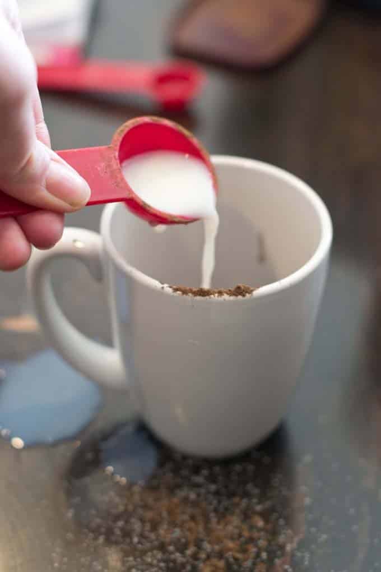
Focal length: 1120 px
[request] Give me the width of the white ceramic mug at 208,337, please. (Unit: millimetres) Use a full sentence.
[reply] The span of the white ceramic mug at 208,337 from edge to edge is 103 mm.
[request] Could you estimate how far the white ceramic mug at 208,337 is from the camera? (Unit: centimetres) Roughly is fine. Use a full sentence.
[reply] The white ceramic mug at 208,337 appears at a camera distance of 40 cm.
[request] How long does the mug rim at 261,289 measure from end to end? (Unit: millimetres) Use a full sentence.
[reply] The true length of the mug rim at 261,289, not its pixel size, is 84 mm.
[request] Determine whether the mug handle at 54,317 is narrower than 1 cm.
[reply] no
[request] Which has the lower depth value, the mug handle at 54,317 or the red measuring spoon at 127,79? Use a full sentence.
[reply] Out of the mug handle at 54,317 and the red measuring spoon at 127,79, closest to the camera is the mug handle.
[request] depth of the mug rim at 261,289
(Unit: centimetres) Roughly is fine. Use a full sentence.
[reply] From the viewpoint of this photo, the mug rim at 261,289 is 40 cm away.
